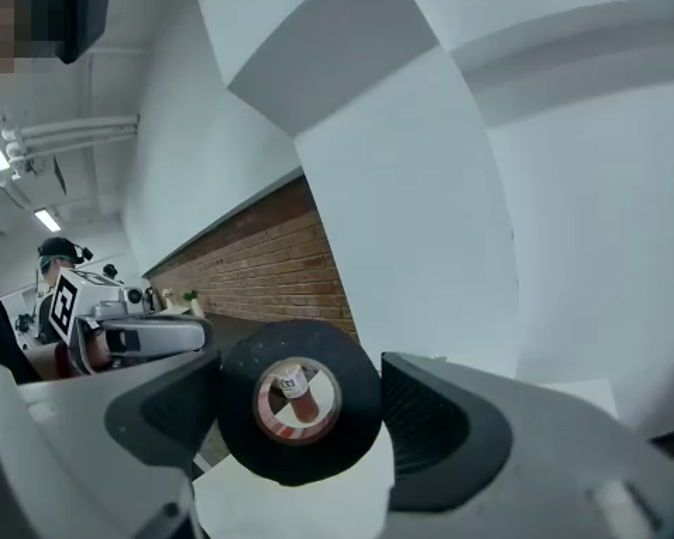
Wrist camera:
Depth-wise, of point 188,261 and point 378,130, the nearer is point 378,130.
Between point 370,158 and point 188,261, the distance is 163.4 cm.
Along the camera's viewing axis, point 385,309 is 54.1 cm out.
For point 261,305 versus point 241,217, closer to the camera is point 241,217.
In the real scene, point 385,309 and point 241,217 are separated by 78.6 cm, point to point.
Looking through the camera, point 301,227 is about 80.4 cm away.
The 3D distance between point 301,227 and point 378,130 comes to 49.3 cm.
